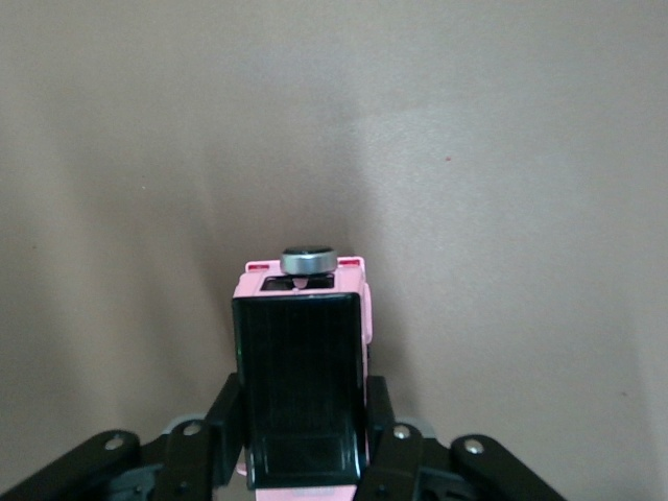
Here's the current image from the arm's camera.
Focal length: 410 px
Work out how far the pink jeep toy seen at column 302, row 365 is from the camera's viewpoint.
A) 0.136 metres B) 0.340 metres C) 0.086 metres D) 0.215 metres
A
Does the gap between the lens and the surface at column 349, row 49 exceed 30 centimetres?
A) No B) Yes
A
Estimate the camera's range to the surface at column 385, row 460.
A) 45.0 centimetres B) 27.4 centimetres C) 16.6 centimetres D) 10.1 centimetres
D
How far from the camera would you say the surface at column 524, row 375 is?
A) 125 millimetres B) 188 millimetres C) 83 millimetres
B
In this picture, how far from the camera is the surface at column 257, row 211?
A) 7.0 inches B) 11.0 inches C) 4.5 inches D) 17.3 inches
A
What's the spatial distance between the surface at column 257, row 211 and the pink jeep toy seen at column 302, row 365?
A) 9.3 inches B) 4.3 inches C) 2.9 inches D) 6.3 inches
C
